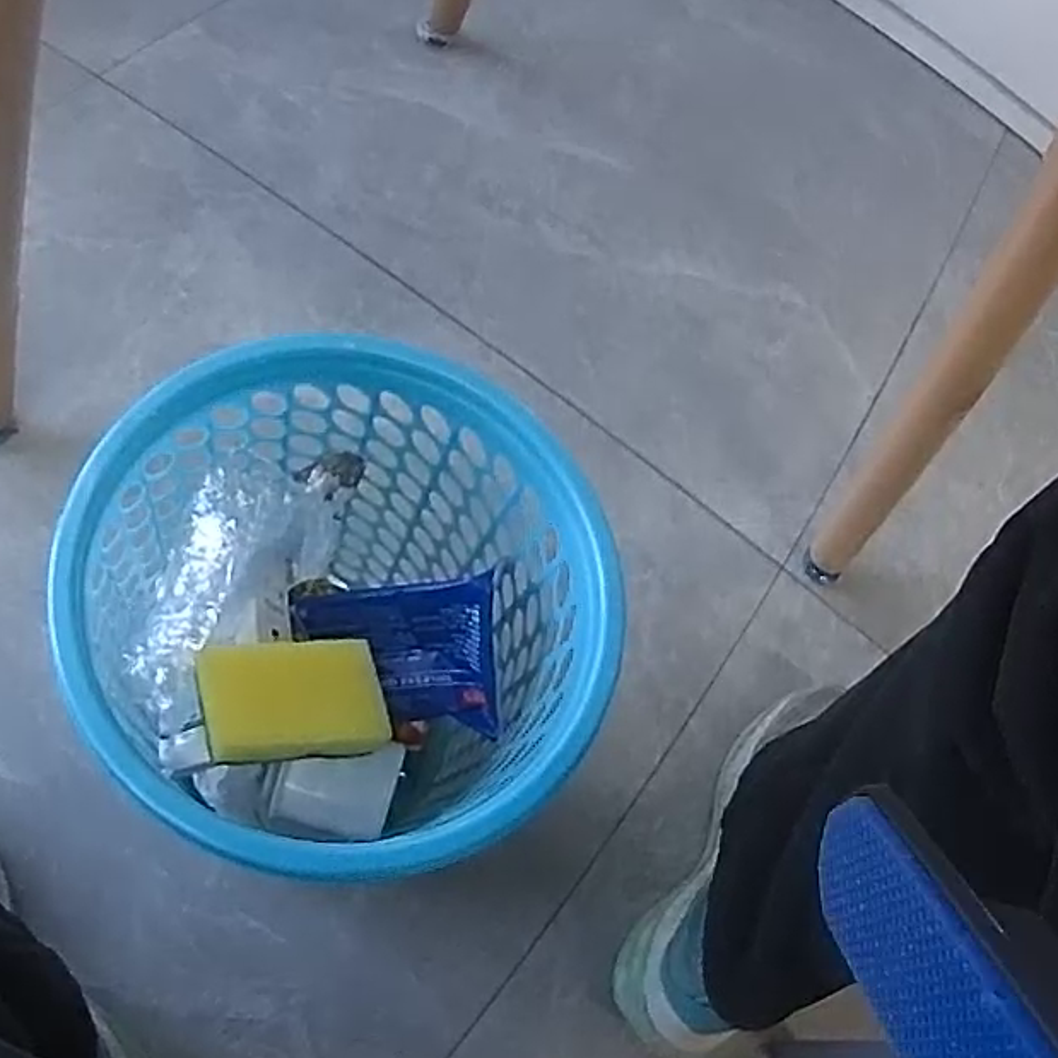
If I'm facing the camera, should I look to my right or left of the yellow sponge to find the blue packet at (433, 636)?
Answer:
Left
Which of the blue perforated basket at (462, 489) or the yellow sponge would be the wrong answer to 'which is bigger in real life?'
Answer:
The yellow sponge
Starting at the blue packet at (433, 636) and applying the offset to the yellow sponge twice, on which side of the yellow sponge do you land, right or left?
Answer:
Left
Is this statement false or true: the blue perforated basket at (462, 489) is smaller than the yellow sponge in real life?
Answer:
False
